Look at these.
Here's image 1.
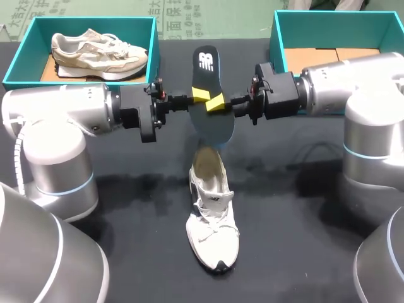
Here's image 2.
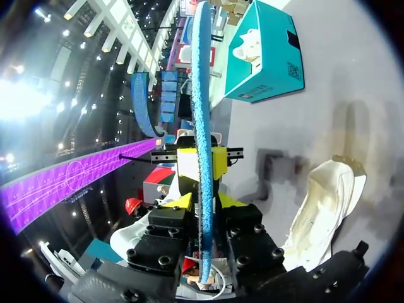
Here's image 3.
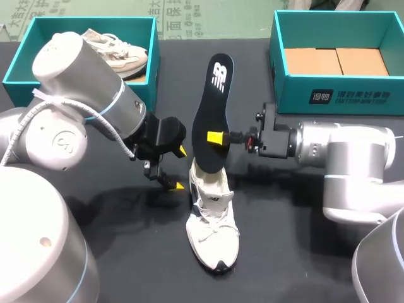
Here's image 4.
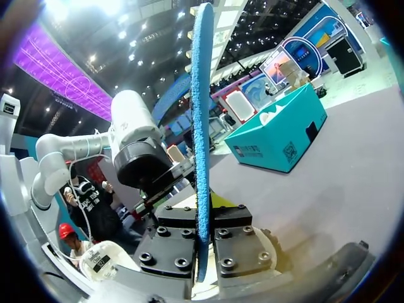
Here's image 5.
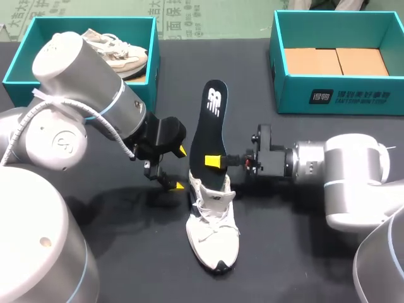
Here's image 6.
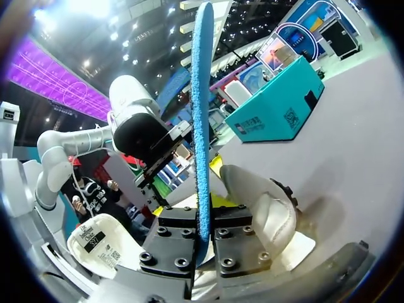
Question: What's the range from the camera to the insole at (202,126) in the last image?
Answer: Approximately 0.2 feet

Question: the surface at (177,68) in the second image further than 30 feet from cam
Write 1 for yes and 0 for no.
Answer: 0

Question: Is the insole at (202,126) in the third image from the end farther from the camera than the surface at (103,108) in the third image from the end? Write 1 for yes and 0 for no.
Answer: 0

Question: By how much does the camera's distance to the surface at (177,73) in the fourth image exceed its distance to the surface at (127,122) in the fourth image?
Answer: Approximately 22.1 feet

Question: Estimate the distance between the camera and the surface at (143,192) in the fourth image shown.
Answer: Approximately 0.7 feet

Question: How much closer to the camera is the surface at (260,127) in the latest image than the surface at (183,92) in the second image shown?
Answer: 22.8 feet

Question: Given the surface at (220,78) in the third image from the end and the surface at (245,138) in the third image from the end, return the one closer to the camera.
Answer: The surface at (245,138) in the third image from the end

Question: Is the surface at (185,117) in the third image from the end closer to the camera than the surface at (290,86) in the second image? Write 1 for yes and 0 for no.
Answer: 0

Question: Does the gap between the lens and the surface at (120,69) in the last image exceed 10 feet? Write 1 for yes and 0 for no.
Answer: 1

